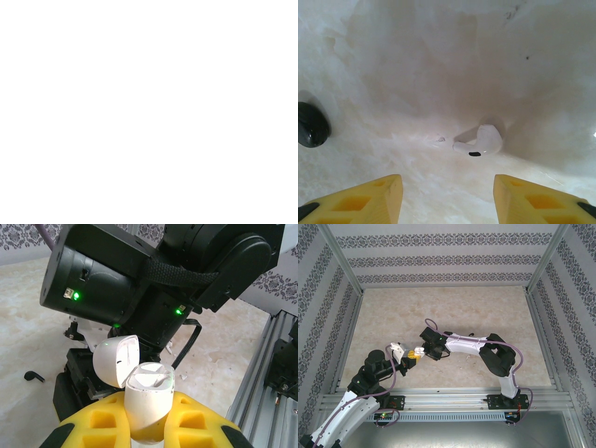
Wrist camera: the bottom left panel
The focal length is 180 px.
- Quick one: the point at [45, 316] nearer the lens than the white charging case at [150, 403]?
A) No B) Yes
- A) No
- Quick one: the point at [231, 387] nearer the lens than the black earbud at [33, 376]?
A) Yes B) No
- B) No
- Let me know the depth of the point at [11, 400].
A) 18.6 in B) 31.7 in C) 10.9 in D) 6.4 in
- C) 10.9 in
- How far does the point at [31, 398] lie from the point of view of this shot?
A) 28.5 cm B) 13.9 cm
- A) 28.5 cm
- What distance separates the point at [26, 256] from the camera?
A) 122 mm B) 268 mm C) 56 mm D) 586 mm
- D) 586 mm
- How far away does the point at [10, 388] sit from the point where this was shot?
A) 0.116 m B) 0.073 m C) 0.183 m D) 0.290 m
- D) 0.290 m
